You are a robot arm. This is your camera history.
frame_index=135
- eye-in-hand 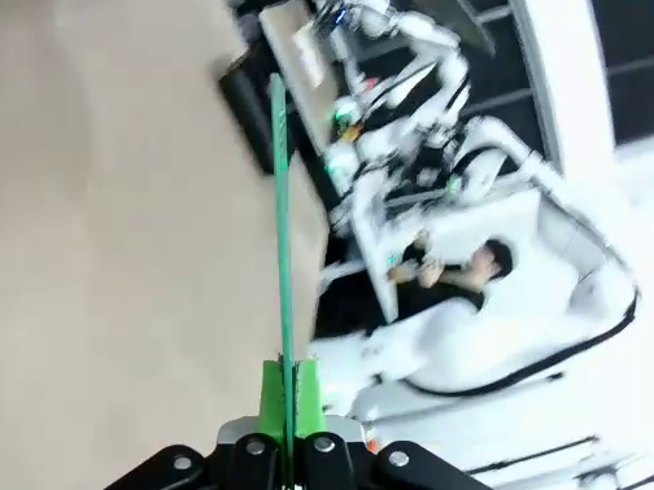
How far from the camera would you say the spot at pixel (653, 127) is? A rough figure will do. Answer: roughly 434 cm
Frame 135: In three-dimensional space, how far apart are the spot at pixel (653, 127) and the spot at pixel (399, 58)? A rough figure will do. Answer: roughly 305 cm
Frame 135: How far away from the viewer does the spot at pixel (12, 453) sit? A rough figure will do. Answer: roughly 19 cm
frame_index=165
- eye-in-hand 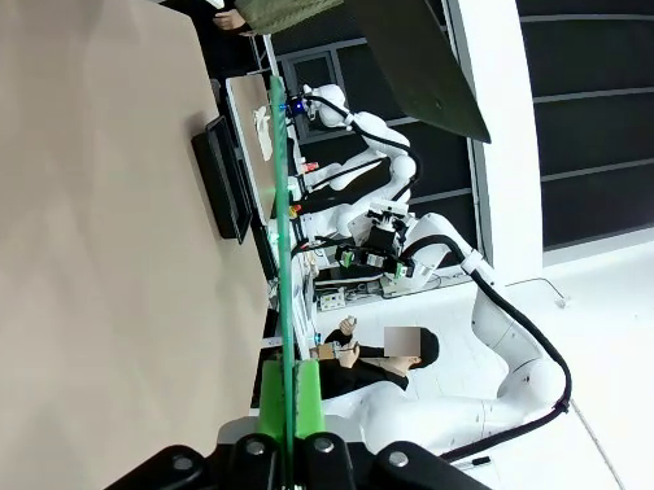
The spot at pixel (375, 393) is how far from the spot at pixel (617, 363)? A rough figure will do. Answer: roughly 347 cm
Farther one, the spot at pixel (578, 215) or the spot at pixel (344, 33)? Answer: the spot at pixel (578, 215)
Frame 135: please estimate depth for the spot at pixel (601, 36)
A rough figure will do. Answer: roughly 389 cm
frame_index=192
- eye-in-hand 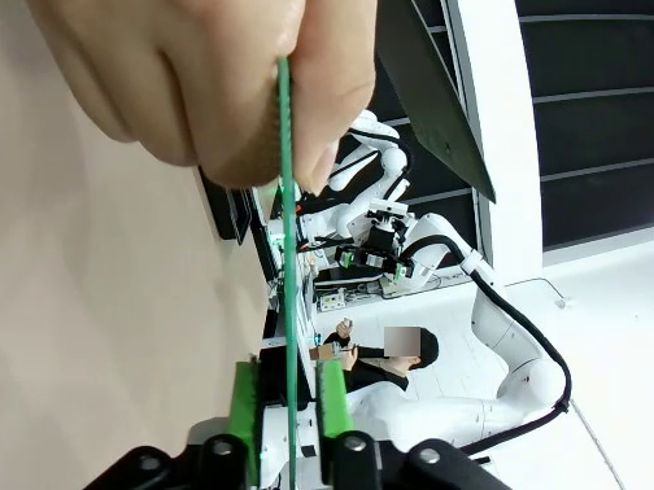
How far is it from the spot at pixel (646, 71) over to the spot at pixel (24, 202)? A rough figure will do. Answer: roughly 600 cm
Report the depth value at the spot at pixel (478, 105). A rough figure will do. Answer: roughly 430 cm
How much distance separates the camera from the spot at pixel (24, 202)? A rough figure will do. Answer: roughly 25 cm
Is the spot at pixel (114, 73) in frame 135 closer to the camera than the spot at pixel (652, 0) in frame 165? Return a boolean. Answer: true
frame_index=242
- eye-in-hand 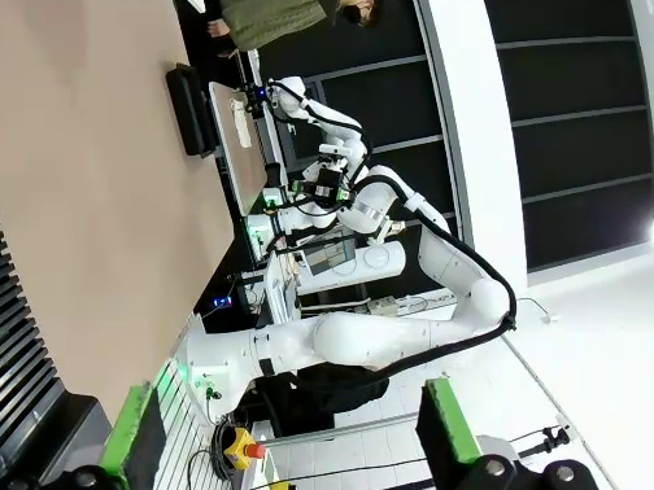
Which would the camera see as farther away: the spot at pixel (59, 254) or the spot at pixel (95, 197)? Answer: the spot at pixel (95, 197)
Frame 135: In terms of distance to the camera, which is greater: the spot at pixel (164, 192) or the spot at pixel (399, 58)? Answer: the spot at pixel (399, 58)
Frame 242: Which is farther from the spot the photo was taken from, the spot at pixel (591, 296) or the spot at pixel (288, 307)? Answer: the spot at pixel (591, 296)
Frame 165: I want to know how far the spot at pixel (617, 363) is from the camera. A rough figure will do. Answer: roughly 338 cm
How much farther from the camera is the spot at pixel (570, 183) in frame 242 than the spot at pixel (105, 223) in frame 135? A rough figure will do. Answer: 463 cm
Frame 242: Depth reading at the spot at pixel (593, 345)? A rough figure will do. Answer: roughly 381 cm
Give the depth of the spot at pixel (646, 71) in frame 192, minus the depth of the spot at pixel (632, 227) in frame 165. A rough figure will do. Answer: -75 cm
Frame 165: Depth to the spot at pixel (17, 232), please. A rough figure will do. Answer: roughly 24 cm
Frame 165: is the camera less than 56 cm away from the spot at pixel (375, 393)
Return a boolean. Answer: false
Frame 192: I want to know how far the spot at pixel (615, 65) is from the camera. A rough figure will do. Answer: roughly 429 cm
